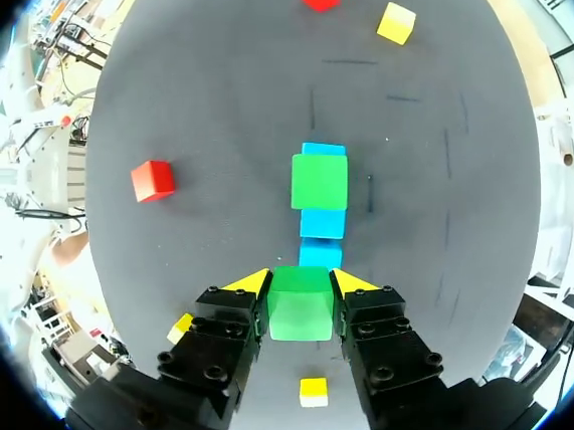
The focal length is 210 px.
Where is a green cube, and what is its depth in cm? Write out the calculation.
Pixel: (320, 176)
Opposite edges: (292, 181), (347, 181)
Apparent span = 347 − 292 = 55 px
Physical span ≈ 2.9 cm
Depth = focal length × physical span / apparent span = 210 × 2.9 / 55 = 11.1 cm
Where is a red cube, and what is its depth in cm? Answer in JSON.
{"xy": [153, 179], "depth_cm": 14.5}
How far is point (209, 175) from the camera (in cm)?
17.3
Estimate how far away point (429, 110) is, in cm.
16.3
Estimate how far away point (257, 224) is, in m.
0.174
